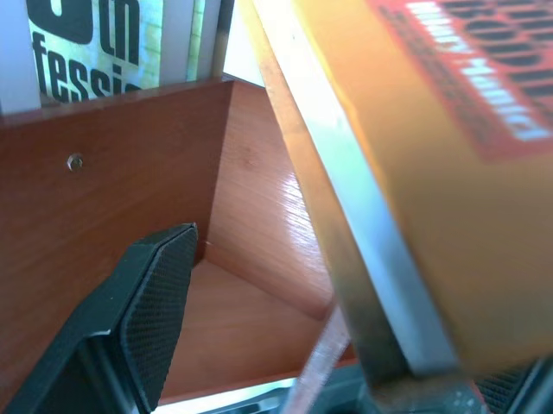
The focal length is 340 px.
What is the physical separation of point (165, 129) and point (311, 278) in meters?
0.17

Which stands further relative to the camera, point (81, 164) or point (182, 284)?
point (81, 164)

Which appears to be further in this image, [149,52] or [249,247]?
[249,247]

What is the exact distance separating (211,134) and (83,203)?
103mm

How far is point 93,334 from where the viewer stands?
0.191 feet

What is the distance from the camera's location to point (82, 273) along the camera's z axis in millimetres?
178

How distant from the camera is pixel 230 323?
277 mm

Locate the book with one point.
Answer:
(431, 173)

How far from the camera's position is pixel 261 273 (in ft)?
1.01

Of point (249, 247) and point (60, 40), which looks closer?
point (60, 40)

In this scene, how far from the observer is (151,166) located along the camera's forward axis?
19.4 centimetres

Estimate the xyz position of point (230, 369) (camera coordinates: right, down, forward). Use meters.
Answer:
(-0.033, 0.116, 0.246)

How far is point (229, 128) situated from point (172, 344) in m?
0.20

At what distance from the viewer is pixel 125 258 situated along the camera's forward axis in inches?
3.03

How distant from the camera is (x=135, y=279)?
6.9cm

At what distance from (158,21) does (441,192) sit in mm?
171

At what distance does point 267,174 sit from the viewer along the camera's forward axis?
10.26 inches

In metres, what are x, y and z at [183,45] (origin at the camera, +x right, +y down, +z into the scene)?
(-0.051, -0.091, 0.188)
